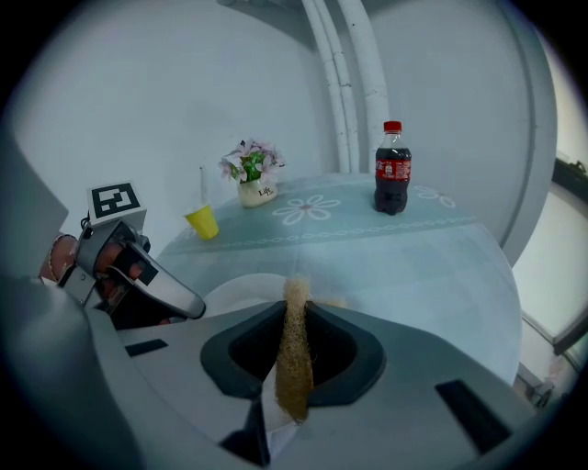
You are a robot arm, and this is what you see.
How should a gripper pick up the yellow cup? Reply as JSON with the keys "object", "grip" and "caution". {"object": "yellow cup", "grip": "close gently around the sides of the cup", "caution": "keep it level and avoid knocking the straw or squeezing the cup too hard"}
How far is the plate near x=240, y=292 from where the picture was taken? (in m) Tell me briefly. Looks like 0.152 metres.
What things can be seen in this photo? There is a bottle of dark soda, a pot of flowers, a yellow cup with a straw, a white plate, a long tan-brown item in the gripper, another gripper device with a square marker, and a table with a flower-patterned cloth.
Along the viewing direction, how far away is the point near x=294, y=354? (in m) Tell me briefly. Approximately 0.087 metres.
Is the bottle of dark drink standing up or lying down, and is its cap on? The bottle is standing upright with its cap on.
Compute the norm of the vector from the plate near x=240, y=292 to the point near x=294, y=354. (in m) Tell me briefly. It's about 0.095 metres.
